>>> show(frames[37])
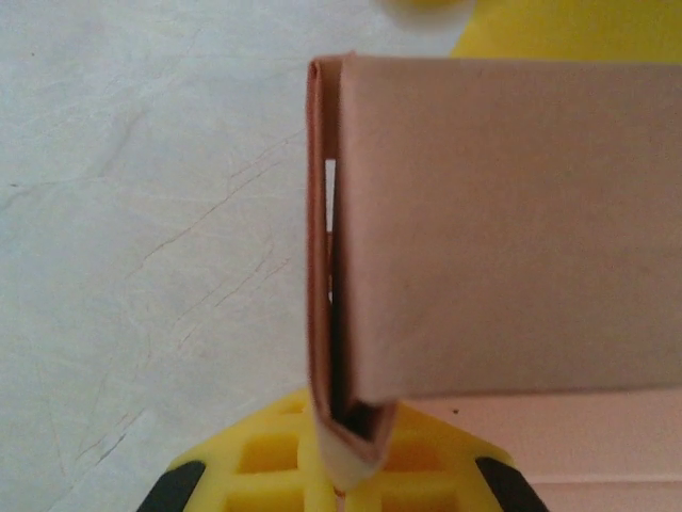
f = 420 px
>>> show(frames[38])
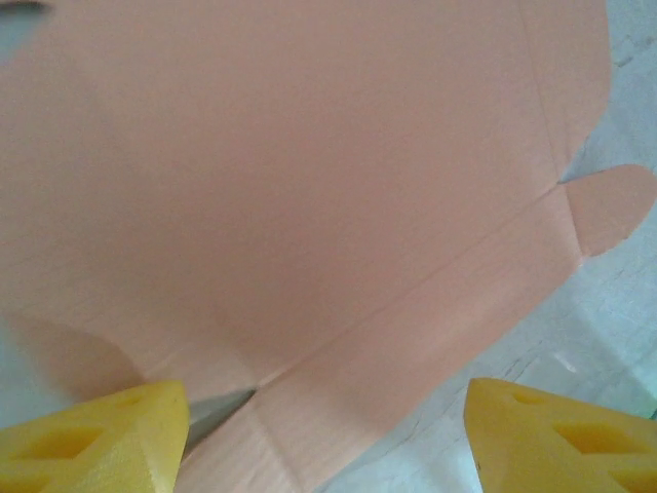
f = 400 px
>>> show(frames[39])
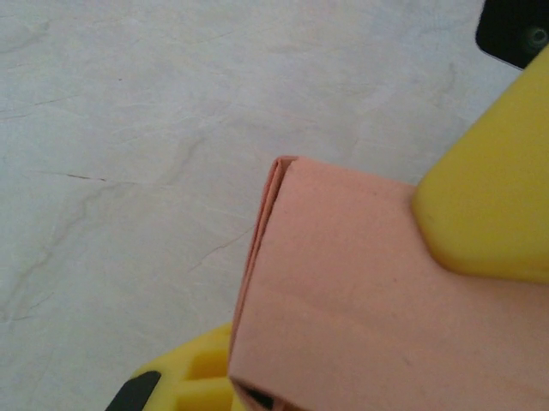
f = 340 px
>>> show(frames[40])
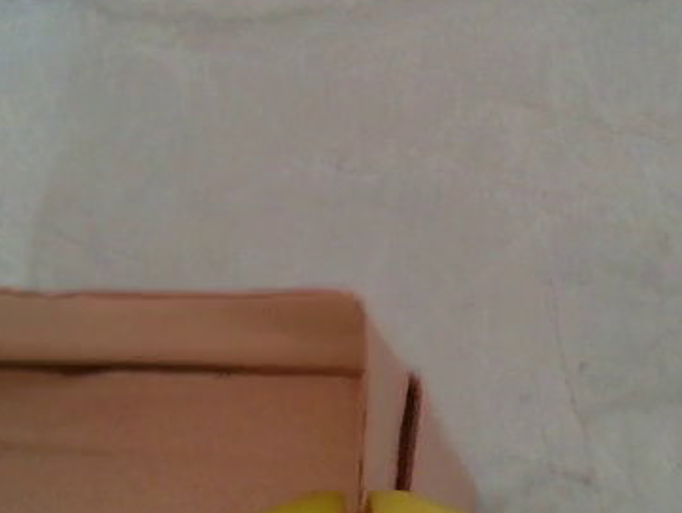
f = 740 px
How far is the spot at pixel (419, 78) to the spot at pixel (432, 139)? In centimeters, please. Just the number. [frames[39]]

8.5

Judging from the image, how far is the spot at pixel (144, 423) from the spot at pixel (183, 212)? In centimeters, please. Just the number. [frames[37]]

7.5

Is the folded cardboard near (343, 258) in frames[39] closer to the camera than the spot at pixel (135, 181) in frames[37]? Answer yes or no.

Yes.

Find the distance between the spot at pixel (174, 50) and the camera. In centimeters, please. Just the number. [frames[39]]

24.1

